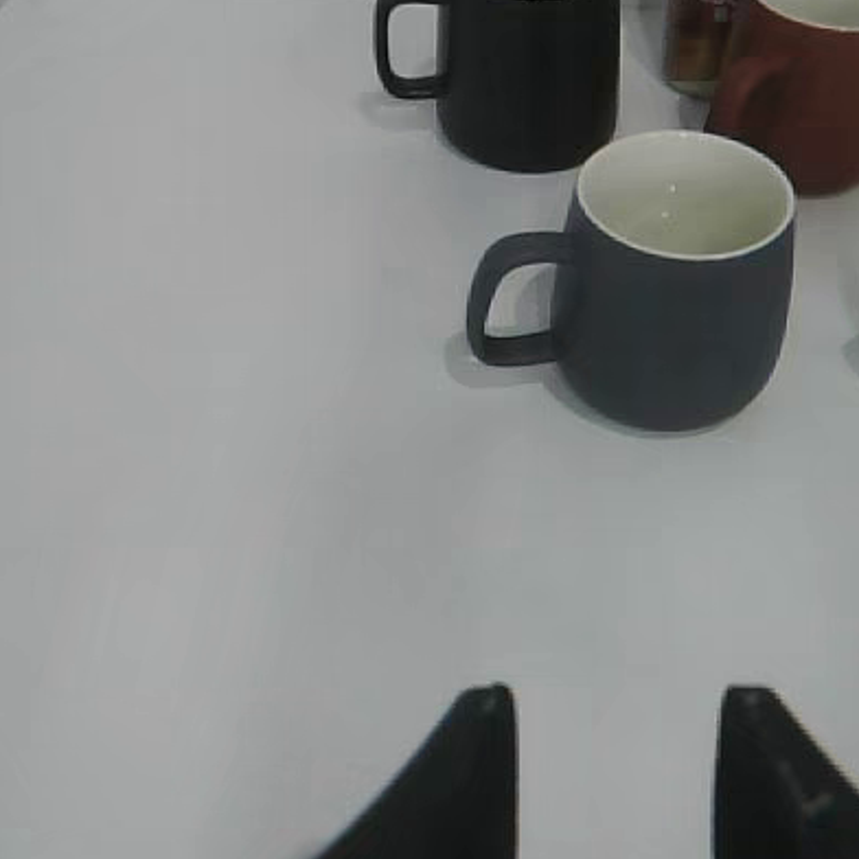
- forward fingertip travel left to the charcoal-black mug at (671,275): 25.3 cm
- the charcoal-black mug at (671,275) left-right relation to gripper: right
